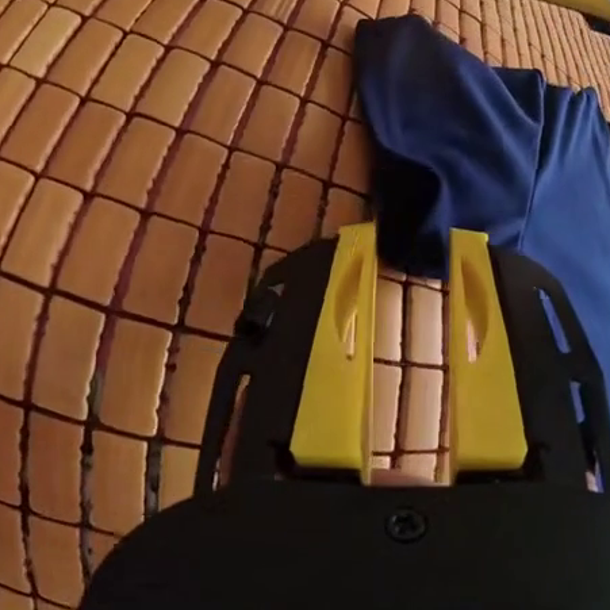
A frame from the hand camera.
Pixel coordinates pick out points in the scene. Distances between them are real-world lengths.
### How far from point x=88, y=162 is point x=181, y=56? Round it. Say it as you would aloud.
seven centimetres

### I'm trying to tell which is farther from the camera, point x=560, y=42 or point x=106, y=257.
point x=560, y=42

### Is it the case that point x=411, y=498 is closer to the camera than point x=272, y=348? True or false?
true

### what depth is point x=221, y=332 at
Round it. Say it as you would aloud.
fifteen centimetres

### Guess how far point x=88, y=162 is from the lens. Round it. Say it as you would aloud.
fourteen centimetres

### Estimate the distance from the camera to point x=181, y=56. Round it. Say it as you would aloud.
sixteen centimetres

